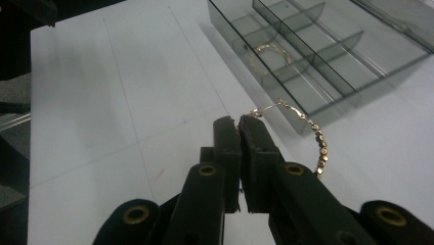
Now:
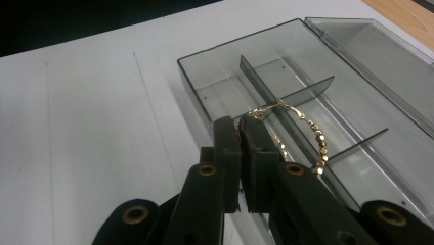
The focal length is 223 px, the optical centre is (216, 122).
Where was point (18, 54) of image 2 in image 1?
[83, 15]
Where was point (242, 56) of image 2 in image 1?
out of view
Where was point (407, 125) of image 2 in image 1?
[386, 36]
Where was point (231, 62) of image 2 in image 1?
[246, 3]
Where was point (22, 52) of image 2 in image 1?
[84, 14]
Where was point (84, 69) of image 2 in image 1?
[133, 20]
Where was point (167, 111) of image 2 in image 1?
[200, 42]
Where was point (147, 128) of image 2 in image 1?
[186, 53]
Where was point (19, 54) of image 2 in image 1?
[83, 15]
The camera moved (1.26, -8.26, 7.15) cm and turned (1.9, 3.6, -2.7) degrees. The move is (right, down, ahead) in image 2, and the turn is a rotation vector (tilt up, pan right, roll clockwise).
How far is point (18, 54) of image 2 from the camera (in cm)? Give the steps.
Match in image 1: (83, 15)
Lens distortion: small
Without the rotation = (83, 15) rotated by (-1.9, -3.6, 2.7) degrees = (71, 13)
Parallax in x = 71 - 18 = 53 px
Pixels from centre = 71 - 216 = -145 px
Depth = (focal length * move right - pixels from centre * move ahead) / parallax = (223 * 1.26 - (-145) * 7.15) / 53 = (280.98 - (-1036.75)) / 53 = 1317.73 / 53 = 24.9 cm
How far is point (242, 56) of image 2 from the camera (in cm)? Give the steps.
Match in image 1: out of view, so can't triangulate
Estimated depth: about 21.3 cm
